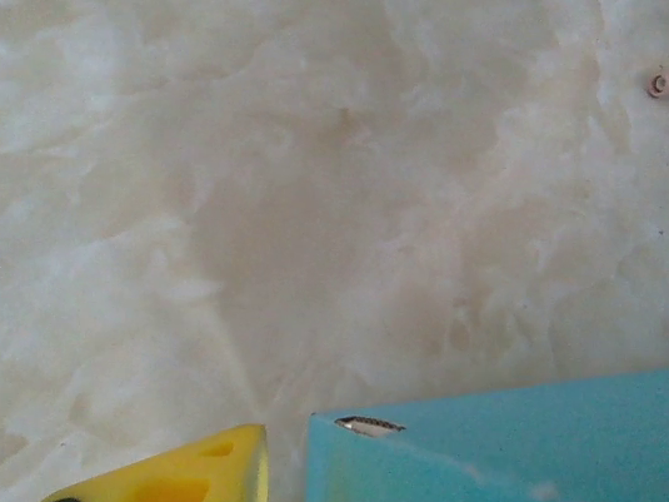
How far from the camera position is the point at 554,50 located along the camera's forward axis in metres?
0.224

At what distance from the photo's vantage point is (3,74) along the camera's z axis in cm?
18.2

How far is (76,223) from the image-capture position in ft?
0.526

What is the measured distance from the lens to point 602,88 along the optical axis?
0.218 m

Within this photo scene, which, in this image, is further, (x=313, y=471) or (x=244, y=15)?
(x=244, y=15)

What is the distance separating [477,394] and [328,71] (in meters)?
0.136

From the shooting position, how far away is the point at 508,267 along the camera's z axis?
0.174 metres

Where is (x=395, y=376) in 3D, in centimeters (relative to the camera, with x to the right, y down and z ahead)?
(1.9, 3.9, 15.2)

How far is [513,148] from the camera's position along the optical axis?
7.76 inches

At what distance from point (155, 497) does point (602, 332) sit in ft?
0.500

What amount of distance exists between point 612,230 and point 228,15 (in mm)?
176

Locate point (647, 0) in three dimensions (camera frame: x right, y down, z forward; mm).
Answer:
(153, -123, 248)

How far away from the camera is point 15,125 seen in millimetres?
173

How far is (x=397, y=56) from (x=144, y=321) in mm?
147

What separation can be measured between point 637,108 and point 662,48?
0.044 metres

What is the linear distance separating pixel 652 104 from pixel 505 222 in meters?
0.099

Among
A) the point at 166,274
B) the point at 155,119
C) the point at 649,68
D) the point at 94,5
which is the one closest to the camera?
the point at 166,274

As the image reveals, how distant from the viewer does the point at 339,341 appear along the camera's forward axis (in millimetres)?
154

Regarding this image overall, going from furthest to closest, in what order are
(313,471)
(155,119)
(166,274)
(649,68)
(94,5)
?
(649,68)
(94,5)
(155,119)
(166,274)
(313,471)

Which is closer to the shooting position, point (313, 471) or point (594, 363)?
point (313, 471)

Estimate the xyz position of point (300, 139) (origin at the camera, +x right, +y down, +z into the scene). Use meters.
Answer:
(-0.013, -0.042, 0.186)

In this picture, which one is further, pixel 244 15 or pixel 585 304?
pixel 244 15

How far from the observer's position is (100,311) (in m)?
0.149
